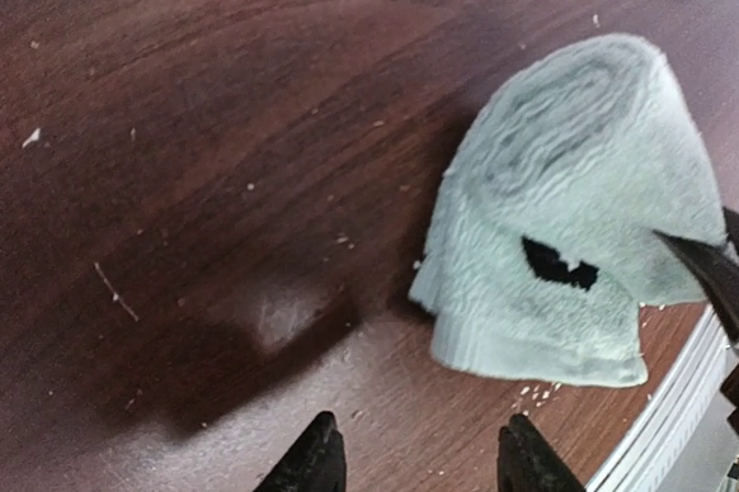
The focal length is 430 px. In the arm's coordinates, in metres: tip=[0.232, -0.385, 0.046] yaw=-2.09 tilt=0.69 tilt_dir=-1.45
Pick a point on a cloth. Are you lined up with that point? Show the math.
Cloth: pixel (582, 159)
Where the gripper would land if lowered straight down: (352, 378)
Gap right in the picture ≈ 0.042 m
Gap up in the picture ≈ 0.066 m
Picture right, in the arm's axes = (cos(yaw), sin(yaw)) = (cos(-2.09), sin(-2.09)) = (-0.496, -0.868)
Picture up, in the arm's axes = (-sin(yaw), cos(yaw)) = (0.868, -0.496)
Move = gap right × picture right + gap up × picture up = 0.042 × (-0.496, -0.868) + 0.066 × (0.868, -0.496) = (0.036, -0.069) m
New position = tip + move = (0.232, -0.385) + (0.036, -0.069) = (0.268, -0.454) m
Distance to move = √(0.036² + (-0.069)²) = 0.078 m
Lined up (within 0.02 m)? 0.078 ≥ 0.02, so no
